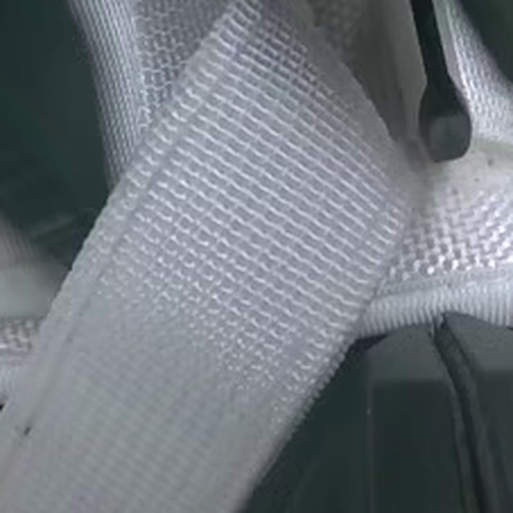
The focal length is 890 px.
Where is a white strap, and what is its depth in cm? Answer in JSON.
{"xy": [222, 281], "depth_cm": 7.8}
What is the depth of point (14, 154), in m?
0.08
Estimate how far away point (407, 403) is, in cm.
7.2
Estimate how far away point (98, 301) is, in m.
0.08
